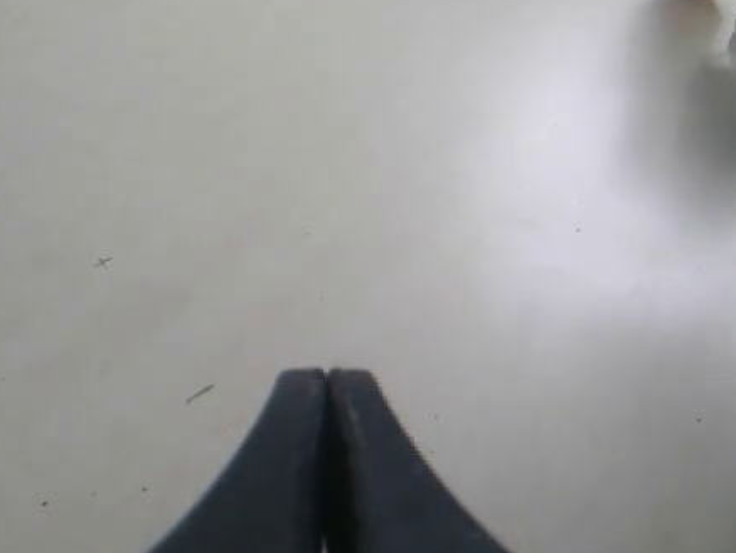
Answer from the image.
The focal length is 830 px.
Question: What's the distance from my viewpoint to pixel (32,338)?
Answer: 37.3 centimetres

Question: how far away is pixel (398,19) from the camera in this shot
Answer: 62.9 centimetres

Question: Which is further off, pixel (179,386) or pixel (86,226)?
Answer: pixel (86,226)

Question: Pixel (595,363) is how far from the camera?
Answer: 36.3 centimetres

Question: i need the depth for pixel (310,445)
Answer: 9.5 centimetres

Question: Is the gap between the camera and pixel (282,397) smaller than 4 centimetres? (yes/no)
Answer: no

